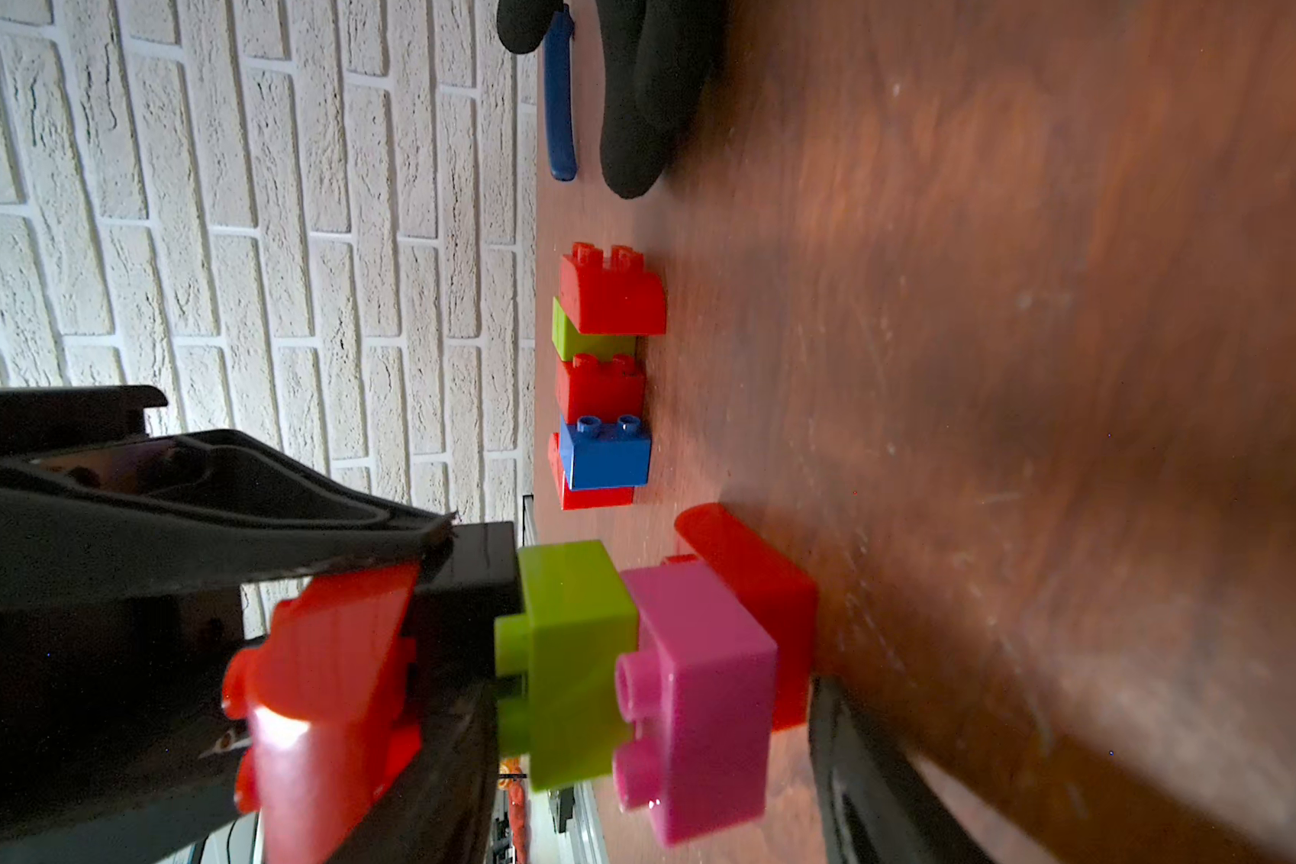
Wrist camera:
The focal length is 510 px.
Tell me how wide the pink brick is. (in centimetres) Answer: I'd estimate 2.5 centimetres.
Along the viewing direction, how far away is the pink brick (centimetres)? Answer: Looks like 8.0 centimetres.
